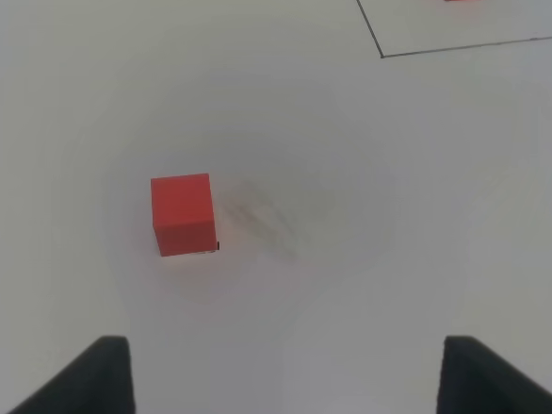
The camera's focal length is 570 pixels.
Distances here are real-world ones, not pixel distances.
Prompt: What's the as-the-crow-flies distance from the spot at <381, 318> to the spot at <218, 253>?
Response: about 12.3 centimetres

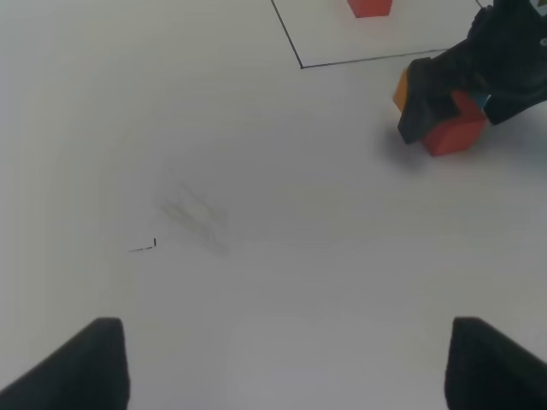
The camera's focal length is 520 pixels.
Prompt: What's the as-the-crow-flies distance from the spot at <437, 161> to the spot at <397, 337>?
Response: about 17.0 centimetres

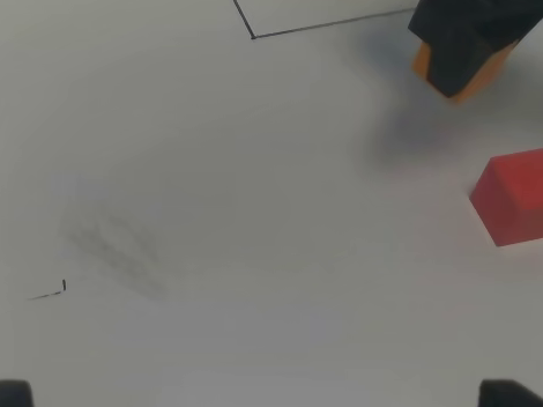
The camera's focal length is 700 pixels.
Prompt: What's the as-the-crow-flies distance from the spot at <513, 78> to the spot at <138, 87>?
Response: about 27.5 centimetres

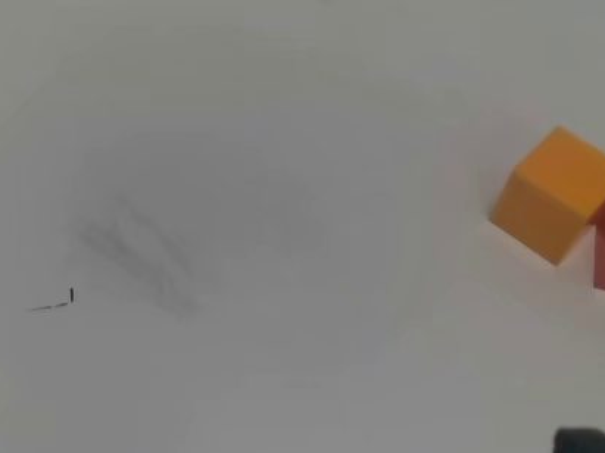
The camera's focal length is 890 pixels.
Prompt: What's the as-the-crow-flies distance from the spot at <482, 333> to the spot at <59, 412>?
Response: about 18.2 centimetres

